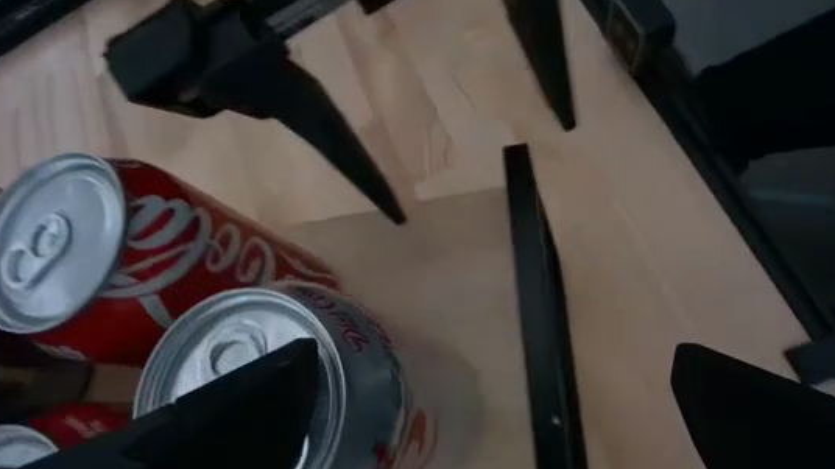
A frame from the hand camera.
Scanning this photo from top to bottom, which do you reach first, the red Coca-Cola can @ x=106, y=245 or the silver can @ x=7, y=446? the red Coca-Cola can
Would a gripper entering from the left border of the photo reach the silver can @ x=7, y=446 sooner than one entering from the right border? yes
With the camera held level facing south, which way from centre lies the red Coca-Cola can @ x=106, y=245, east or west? east
